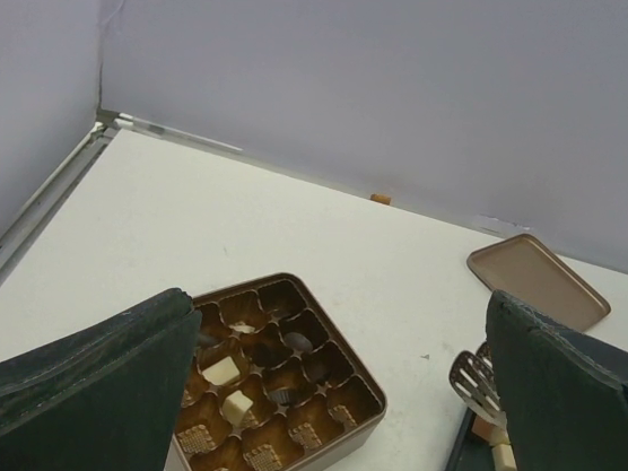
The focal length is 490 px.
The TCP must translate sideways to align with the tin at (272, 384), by 0.071 meters left.
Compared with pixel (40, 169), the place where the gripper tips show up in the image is lower.
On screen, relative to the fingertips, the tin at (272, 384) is lower.
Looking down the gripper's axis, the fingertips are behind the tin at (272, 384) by 0.103 meters.
